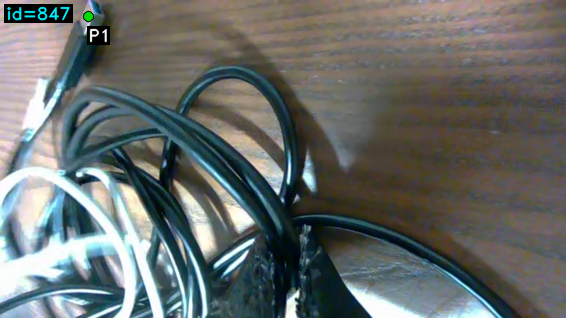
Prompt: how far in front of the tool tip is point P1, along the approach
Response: The approach depth from the fingertips to point P1 is about 0.067 m.

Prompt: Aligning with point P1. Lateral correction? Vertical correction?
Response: To aim the arm at point P1, jog it 0.084 m to the left and 0.076 m up.

